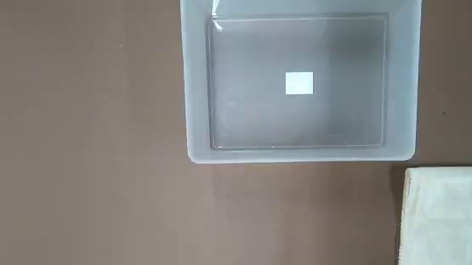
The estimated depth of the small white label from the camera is fifty-five centimetres.
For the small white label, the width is four centimetres.
